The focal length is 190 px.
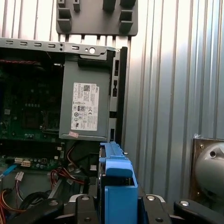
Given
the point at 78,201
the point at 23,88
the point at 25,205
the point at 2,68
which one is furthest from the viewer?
the point at 23,88

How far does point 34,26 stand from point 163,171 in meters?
0.493

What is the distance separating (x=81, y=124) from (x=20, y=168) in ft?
0.788

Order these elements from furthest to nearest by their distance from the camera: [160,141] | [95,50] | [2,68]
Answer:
[160,141] > [2,68] > [95,50]

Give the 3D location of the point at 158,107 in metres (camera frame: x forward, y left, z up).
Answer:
(0.478, -0.118, 0.012)

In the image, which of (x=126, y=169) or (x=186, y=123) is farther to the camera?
(x=186, y=123)

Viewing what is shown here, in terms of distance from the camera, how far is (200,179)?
45.5 centimetres

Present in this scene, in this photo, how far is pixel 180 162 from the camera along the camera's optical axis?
478mm

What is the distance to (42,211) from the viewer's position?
3.69 inches

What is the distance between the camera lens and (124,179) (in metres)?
0.123

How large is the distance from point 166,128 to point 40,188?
346 mm

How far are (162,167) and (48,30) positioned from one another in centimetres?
45.3

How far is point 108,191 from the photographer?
115mm

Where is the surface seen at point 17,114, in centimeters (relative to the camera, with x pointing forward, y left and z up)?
(42.5, 22.4, -0.5)

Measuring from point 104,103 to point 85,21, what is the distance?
0.895ft

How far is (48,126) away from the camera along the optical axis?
0.427 m

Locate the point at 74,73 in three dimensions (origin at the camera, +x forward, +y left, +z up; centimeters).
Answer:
(30.3, 6.1, 6.3)

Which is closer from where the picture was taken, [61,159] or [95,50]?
[95,50]

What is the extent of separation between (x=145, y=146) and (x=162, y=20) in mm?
332

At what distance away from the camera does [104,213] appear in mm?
113

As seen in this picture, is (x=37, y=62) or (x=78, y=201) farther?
(x=37, y=62)

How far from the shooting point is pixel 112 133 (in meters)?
0.298

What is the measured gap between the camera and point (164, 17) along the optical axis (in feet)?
1.615
